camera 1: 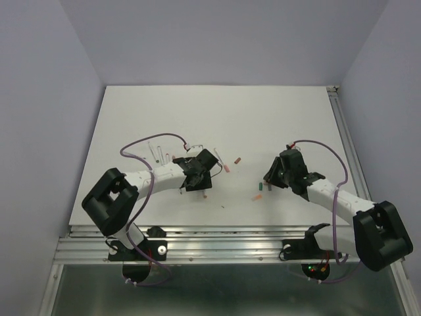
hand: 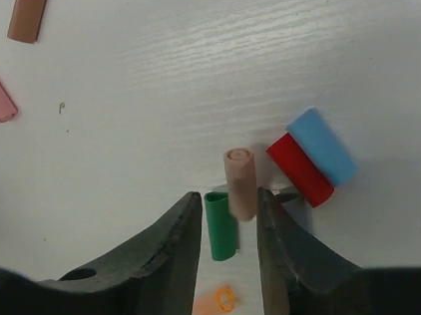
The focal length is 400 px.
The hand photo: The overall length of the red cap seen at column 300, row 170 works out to 3.0 cm.
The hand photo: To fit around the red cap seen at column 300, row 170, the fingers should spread 1.1 cm.
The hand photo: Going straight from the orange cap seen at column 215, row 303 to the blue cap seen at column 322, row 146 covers 10.0 cm.
